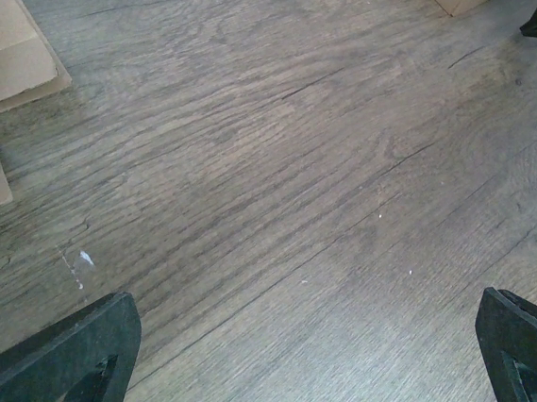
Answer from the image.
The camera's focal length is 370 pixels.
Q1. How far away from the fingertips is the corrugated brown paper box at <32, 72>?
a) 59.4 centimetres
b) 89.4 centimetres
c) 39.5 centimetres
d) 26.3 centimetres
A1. d

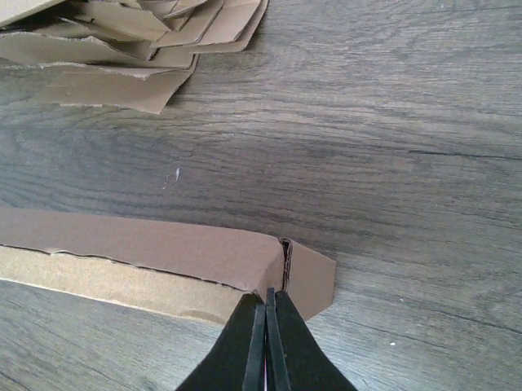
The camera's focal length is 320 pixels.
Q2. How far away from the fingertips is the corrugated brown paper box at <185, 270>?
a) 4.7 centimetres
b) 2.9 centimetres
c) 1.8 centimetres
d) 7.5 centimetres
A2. b

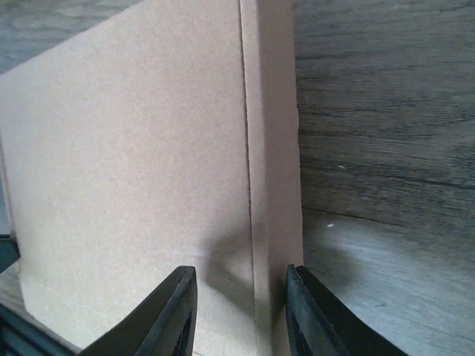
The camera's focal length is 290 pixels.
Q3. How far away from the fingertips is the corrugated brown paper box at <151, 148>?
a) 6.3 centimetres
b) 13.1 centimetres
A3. a

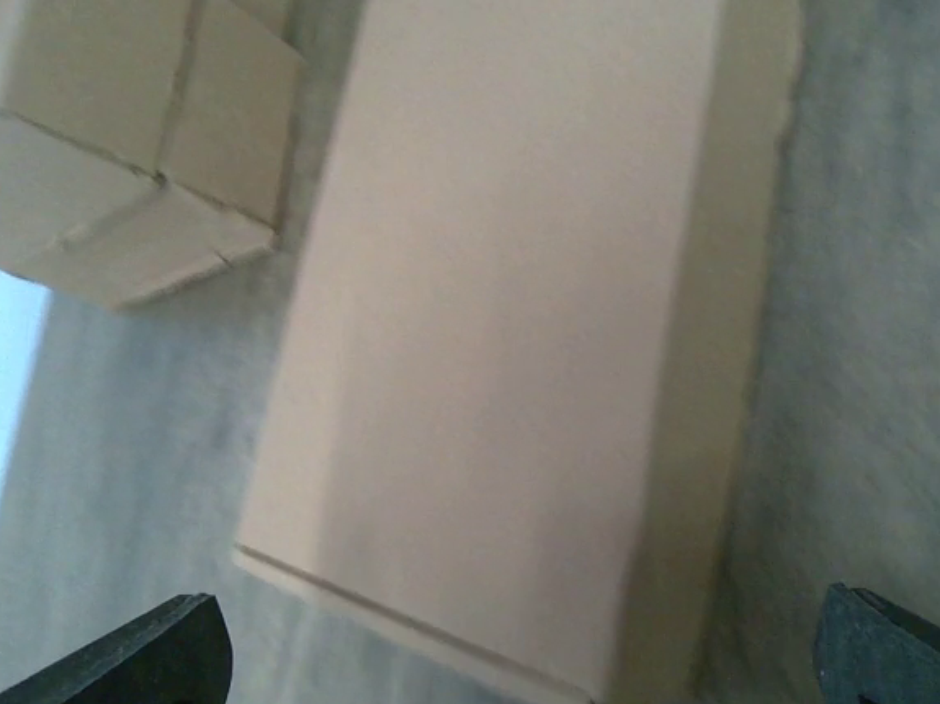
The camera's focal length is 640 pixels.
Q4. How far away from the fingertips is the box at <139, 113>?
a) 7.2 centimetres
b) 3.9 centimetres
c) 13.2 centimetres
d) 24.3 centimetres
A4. d

